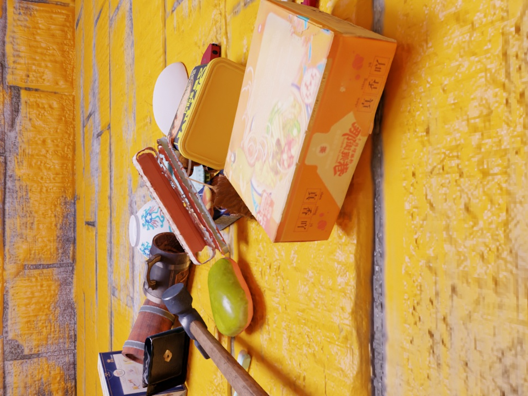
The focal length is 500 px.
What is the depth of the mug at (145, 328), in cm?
98.7
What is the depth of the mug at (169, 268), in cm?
90.3
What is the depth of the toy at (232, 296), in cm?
69.1
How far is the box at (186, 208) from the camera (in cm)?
69.8
